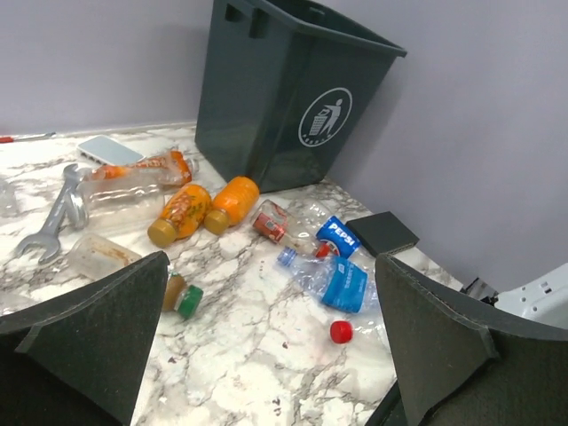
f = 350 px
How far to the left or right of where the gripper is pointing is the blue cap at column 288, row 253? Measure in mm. right: 10 mm
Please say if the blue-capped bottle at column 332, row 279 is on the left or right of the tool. right
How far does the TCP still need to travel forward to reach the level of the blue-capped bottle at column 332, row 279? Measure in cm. 20.5 cm
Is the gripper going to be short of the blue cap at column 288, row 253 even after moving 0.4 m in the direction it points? no
